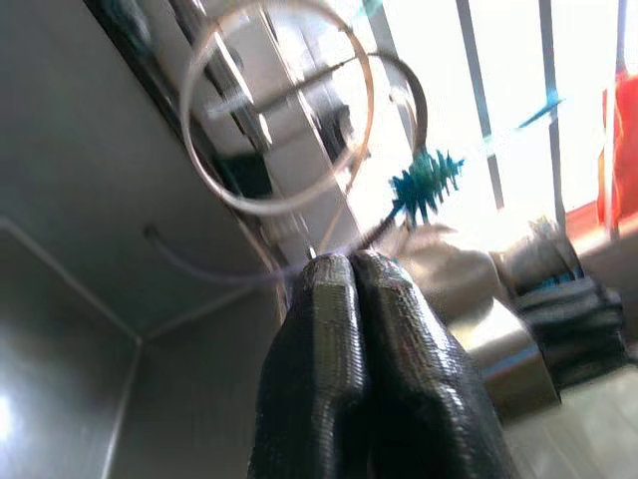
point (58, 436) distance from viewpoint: 39.8 centimeters
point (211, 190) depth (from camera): 46.2 centimeters
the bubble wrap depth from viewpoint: no bubble wrap visible
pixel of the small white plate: not in frame
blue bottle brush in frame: Y
